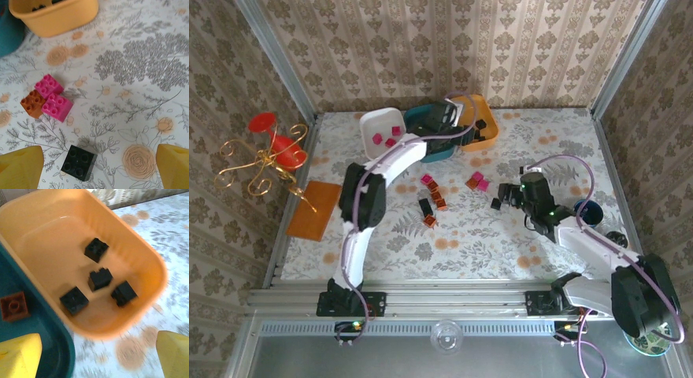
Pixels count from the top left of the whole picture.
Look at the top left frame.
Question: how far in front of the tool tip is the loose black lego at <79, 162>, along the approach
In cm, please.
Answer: 5.9 cm

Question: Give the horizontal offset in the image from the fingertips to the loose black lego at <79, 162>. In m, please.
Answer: 0.023 m to the left

